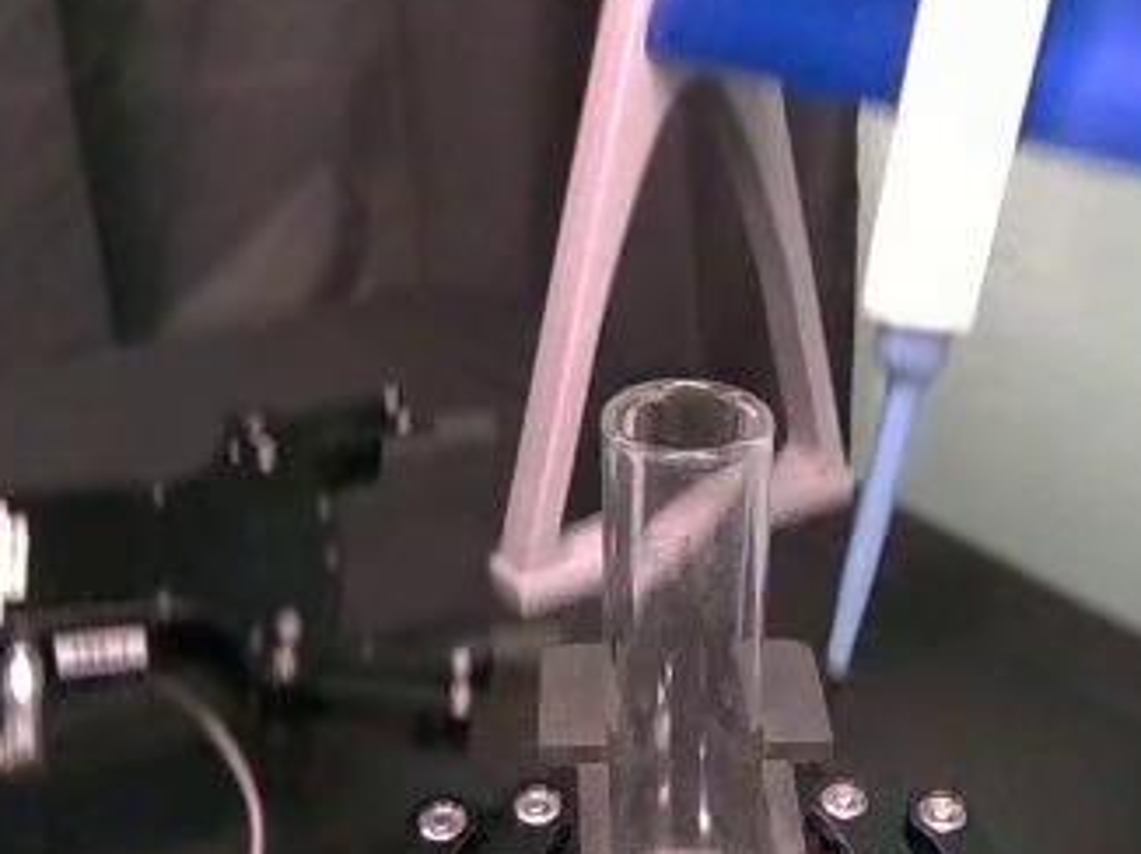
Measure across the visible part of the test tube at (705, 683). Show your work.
Actual span: about 1.5 cm
Edges: (611, 684), (761, 683)
Apparent span = sqrt((761 - 611)^2 + (684 - 683)^2) = 150 px
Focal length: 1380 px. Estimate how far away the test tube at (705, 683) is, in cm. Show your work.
Distance from the camera = focal length * actual span / apparent span = 1380 * 1.5 / 150 = 13.8 cm
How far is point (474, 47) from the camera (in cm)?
84.1
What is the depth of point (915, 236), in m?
0.338
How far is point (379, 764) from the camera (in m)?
0.443
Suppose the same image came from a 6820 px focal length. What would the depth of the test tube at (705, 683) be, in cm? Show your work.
Distance from the camera = focal length * actual span / apparent span = 6820 * 1.5 / 150 = 68.2 cm
